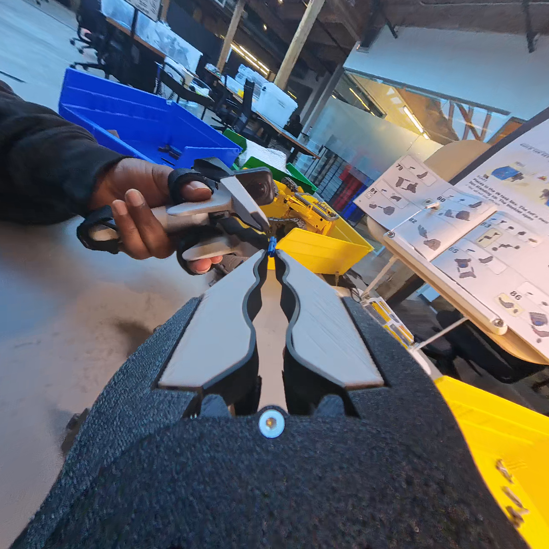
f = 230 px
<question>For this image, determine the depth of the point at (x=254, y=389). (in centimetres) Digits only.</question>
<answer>23.4</answer>
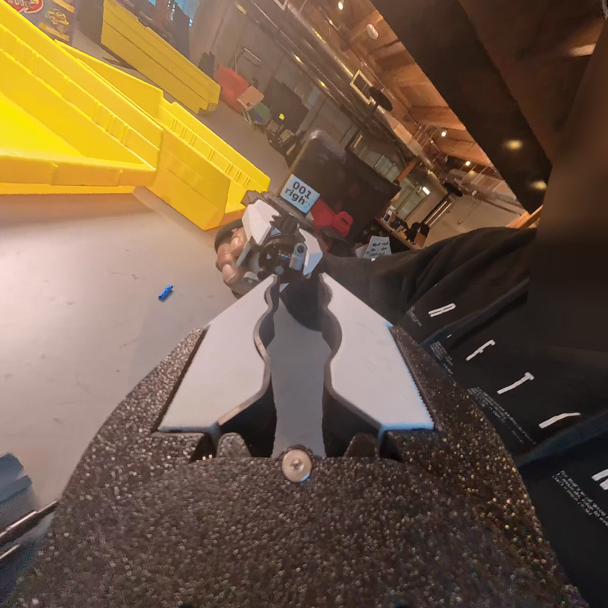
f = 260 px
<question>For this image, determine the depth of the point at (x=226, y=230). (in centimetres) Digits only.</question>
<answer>24.3</answer>
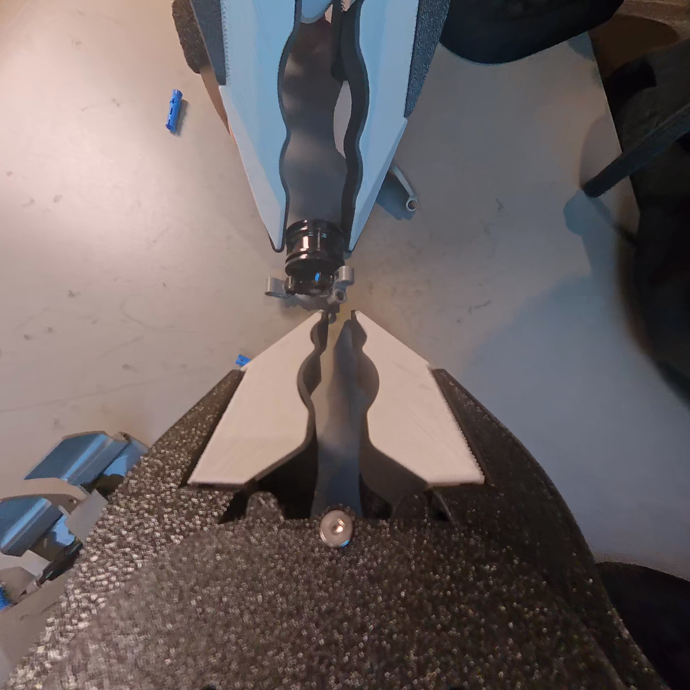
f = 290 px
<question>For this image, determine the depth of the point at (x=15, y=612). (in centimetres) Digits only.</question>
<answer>8.9</answer>
